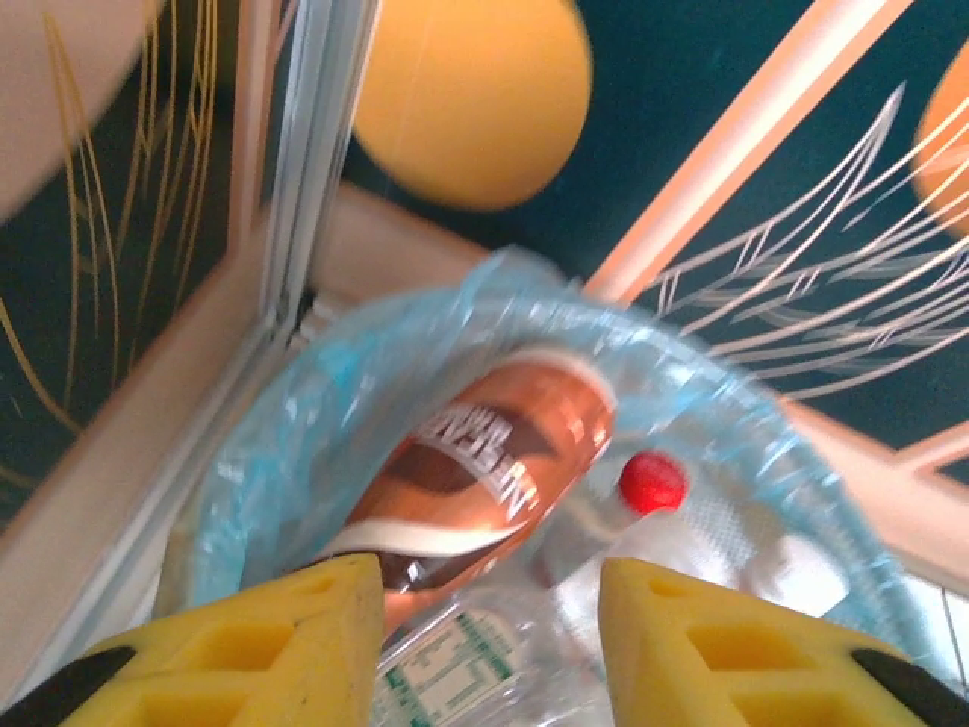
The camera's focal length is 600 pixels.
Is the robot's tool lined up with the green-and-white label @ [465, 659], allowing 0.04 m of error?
Nope
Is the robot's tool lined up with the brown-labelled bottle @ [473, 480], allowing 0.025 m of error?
Nope
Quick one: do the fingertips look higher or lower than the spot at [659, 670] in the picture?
Higher
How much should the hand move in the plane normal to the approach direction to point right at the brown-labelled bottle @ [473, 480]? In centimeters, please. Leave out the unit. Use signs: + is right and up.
-0.5, -4.9
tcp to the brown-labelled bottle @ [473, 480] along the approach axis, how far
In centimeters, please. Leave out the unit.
9.2
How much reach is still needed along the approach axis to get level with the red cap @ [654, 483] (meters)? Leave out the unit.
0.151
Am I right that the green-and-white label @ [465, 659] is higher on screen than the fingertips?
Nope
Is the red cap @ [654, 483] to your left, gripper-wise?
Nope
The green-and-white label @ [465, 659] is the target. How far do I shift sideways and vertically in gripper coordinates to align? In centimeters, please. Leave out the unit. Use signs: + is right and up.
-0.6, -7.9
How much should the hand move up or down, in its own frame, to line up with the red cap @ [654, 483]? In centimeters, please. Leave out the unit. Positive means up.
-9.5
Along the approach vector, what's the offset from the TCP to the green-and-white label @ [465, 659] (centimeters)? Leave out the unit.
4.8
